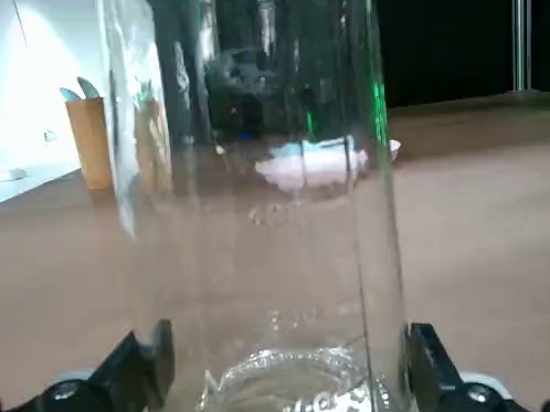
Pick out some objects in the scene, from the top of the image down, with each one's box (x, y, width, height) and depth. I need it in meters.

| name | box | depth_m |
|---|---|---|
| wooden utensil holder | [65, 98, 47, 92] | 0.589 |
| pink and white object | [255, 138, 146, 54] | 0.107 |

